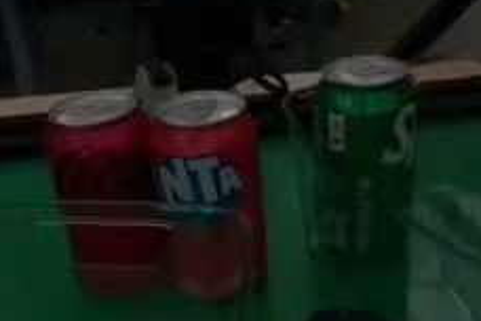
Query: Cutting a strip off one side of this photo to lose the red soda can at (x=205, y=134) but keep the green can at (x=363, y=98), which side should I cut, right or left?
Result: Left.
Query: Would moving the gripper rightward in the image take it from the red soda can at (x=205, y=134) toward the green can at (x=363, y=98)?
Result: Yes.
